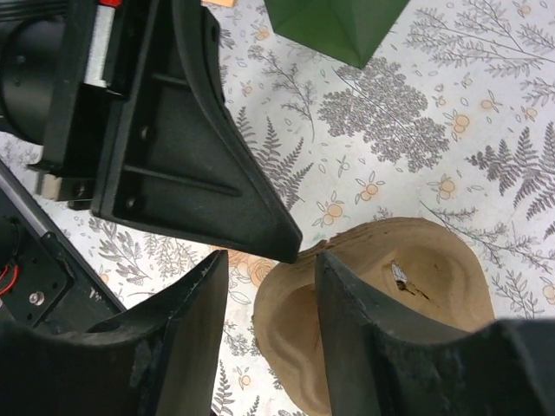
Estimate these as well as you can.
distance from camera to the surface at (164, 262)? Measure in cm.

35.8 cm

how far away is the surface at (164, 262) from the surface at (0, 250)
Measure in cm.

17.6 cm

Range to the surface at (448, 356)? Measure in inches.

1.6 in

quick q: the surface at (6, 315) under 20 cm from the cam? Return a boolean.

false

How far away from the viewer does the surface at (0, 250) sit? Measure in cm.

37.5 cm

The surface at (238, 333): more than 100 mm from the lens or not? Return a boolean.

true

